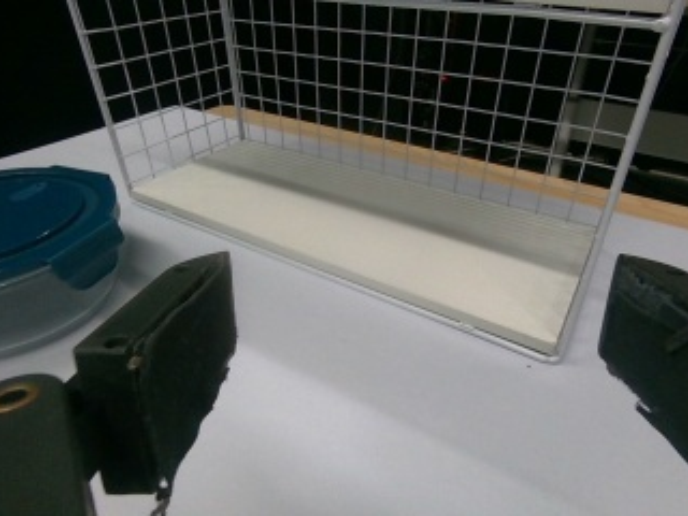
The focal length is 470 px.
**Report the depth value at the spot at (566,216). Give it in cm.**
40.6

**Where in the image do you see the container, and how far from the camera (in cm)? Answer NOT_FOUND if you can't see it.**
(7,259), 26.1 cm

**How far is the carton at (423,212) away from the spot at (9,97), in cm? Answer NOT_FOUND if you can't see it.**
NOT_FOUND

